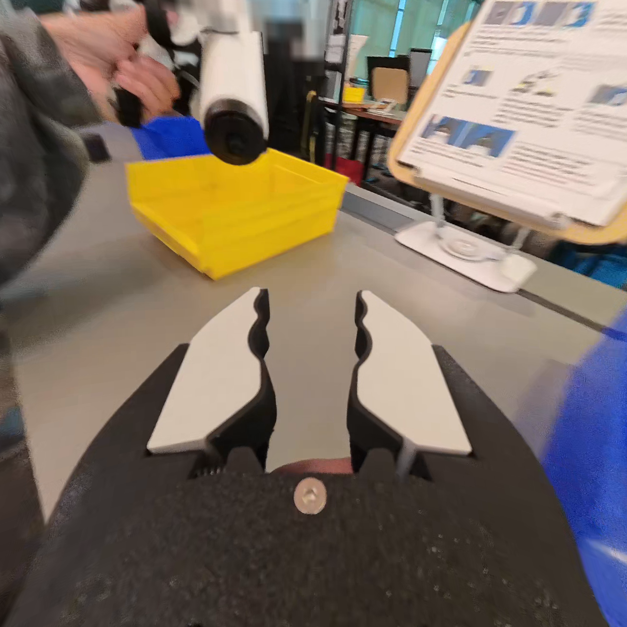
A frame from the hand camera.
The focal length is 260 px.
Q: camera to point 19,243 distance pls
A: About 10.1in.
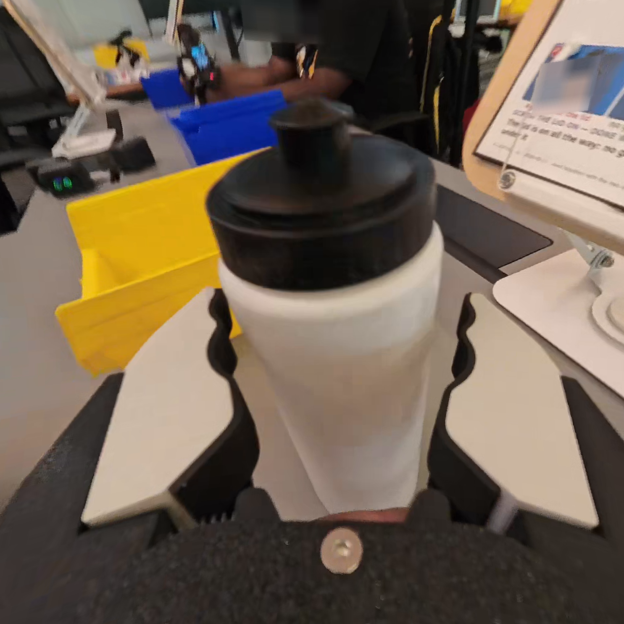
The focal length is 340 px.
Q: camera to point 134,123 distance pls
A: About 49.7in.
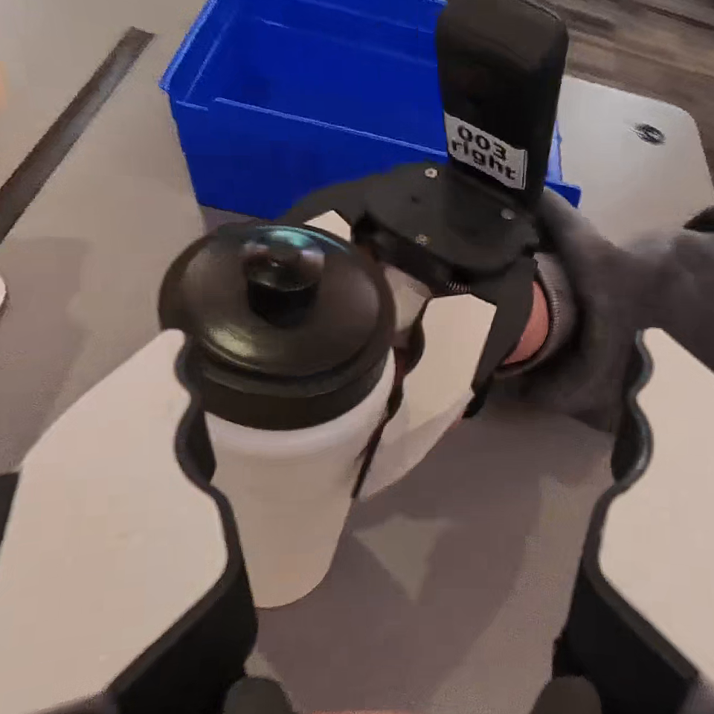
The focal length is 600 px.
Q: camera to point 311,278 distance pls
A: About 6.2in.
